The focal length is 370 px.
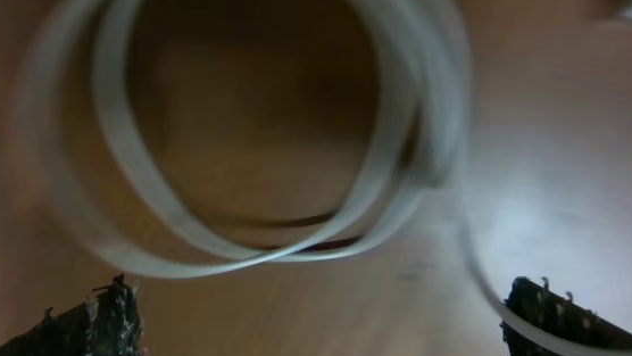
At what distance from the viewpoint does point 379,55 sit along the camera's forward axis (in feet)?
0.370

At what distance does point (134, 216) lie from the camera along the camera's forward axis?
147 mm

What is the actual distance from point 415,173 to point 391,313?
0.200ft

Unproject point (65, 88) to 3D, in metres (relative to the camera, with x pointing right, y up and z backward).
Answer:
(-0.089, 0.032, -0.130)

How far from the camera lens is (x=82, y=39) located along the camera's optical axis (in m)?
0.123

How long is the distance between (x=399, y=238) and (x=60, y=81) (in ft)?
0.439

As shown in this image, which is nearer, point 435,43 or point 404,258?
point 435,43

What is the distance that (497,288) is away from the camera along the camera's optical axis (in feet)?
0.451

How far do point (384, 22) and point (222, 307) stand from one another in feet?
0.423

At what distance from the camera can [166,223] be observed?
146 mm

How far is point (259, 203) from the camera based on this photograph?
0.137 metres

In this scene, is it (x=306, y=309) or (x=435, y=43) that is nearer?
(x=435, y=43)

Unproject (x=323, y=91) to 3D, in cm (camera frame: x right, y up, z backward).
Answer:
(0.2, 2.8, -11.9)

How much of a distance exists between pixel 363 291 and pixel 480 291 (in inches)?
1.74

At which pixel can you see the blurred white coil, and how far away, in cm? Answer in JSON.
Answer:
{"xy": [156, 262], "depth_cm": 15.4}

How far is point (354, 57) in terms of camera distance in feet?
0.374

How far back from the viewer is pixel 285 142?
12.7 cm

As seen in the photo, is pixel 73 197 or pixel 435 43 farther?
pixel 73 197
